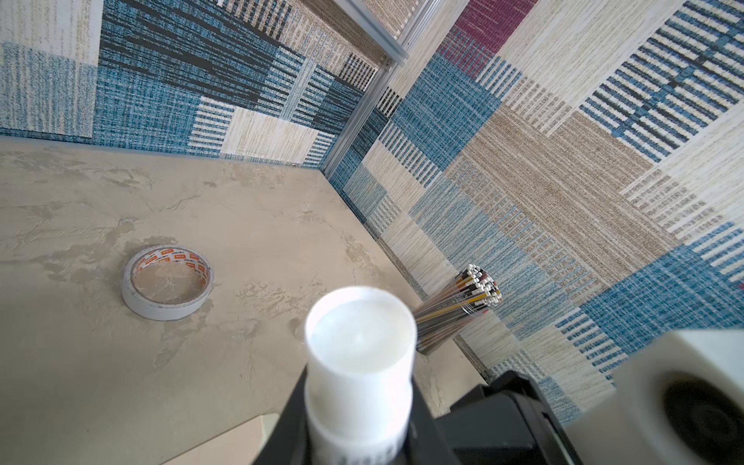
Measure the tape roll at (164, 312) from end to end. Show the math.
True size ≈ 9.3 cm
Endpoints: (167, 245), (167, 320)
Apparent size = 320 - 245 = 75 px
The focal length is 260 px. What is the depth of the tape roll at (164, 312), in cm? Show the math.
Depth = focal length * true size / apparent size = 260 * 9.3 / 75 = 32.2 cm
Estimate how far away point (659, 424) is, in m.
0.078
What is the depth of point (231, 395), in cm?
29.5
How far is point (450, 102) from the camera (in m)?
0.653
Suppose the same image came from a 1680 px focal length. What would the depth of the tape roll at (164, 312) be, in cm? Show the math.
Depth = focal length * true size / apparent size = 1680 * 9.3 / 75 = 208.3 cm
